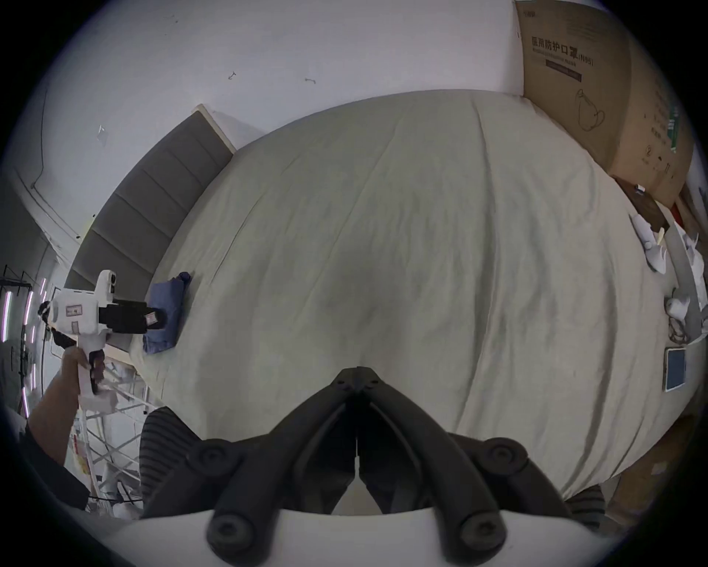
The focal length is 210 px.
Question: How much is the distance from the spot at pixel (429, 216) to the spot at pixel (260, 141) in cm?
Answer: 99.1

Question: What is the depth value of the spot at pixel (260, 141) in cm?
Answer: 81.7

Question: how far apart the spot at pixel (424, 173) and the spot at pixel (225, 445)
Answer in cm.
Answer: 41.9

